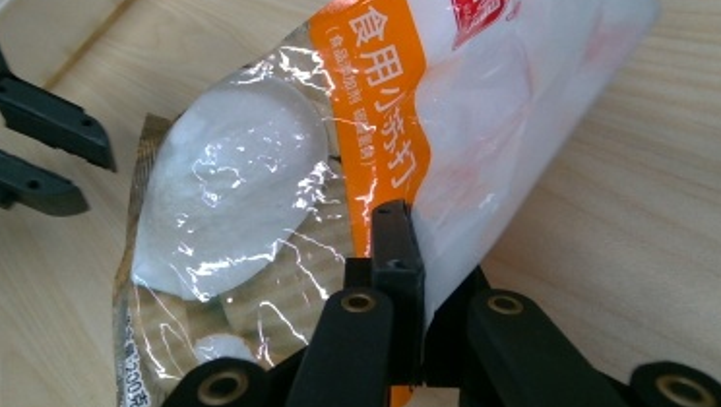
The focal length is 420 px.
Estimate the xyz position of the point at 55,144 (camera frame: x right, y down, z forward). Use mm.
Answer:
(-114, -22, 157)

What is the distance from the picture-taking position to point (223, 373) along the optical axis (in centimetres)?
5.8

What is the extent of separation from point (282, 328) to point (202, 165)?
7.3cm

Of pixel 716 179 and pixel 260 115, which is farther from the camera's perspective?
pixel 260 115

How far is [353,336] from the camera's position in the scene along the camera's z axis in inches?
2.44

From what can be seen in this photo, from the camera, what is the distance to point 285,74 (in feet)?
0.515

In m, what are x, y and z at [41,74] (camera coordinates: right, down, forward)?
(-0.226, -0.091, 0.298)

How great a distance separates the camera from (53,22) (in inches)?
11.30

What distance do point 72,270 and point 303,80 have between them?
153 millimetres

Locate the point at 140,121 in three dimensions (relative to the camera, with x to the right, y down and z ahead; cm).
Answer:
(-12.7, -4.7, 24.2)

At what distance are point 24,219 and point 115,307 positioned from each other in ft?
0.451

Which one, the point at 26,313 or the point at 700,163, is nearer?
the point at 700,163

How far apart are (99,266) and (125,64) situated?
15.1 centimetres

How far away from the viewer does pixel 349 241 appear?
0.105 metres

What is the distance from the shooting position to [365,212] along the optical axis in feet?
0.347

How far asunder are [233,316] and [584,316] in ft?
0.328

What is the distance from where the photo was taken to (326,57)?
0.151 metres

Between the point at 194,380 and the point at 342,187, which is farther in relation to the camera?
the point at 342,187

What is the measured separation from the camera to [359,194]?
0.364 feet

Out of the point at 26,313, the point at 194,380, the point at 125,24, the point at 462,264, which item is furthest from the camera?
the point at 125,24

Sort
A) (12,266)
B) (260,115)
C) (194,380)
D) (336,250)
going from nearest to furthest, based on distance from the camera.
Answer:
(194,380), (336,250), (260,115), (12,266)

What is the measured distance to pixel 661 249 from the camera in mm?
111

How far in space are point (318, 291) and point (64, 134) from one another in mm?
116
